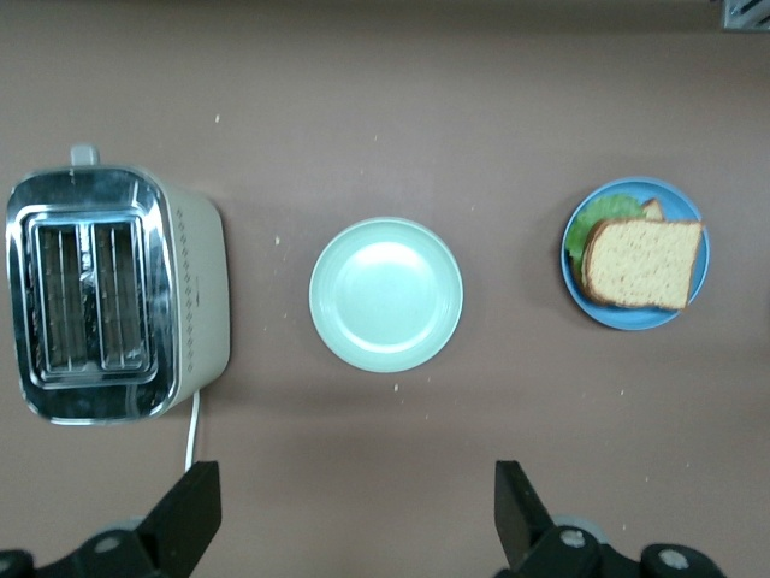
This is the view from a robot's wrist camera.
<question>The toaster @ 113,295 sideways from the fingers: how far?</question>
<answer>26.5 cm left</answer>
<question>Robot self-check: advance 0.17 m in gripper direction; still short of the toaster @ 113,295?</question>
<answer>yep</answer>
